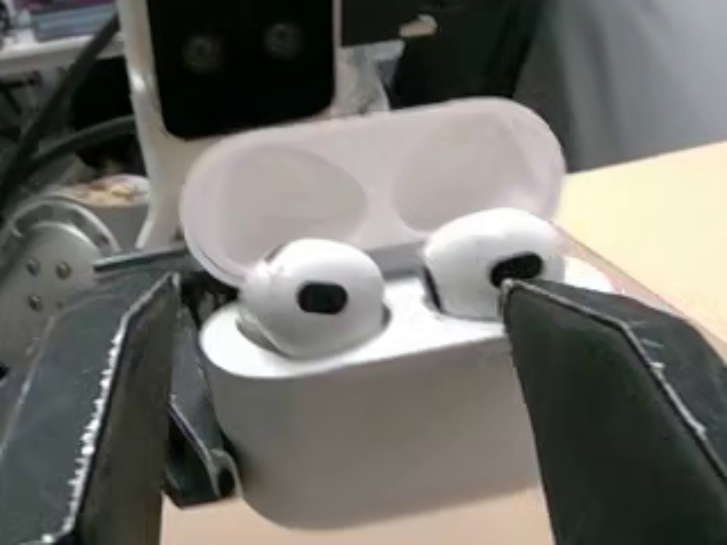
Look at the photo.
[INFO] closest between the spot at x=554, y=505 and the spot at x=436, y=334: The spot at x=554, y=505.
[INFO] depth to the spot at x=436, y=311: 13 centimeters.
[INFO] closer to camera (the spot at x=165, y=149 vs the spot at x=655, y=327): The spot at x=655, y=327.
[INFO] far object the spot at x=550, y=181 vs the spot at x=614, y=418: The spot at x=550, y=181.
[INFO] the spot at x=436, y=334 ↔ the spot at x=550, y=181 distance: 4 centimeters.
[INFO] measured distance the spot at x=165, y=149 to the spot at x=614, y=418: 14 centimeters.
